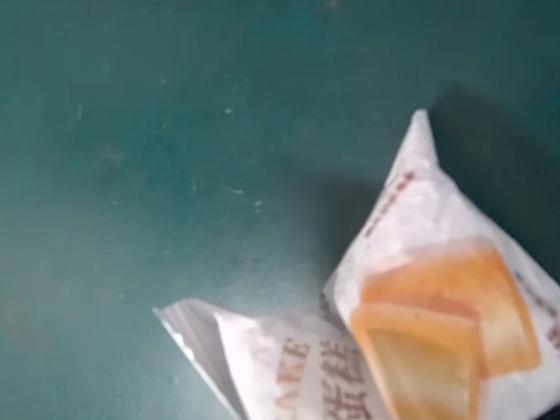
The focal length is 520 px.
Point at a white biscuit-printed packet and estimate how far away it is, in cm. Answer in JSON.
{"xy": [476, 337], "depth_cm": 8.8}
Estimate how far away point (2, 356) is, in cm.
17.5
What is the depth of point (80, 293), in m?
0.153
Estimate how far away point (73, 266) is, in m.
0.153
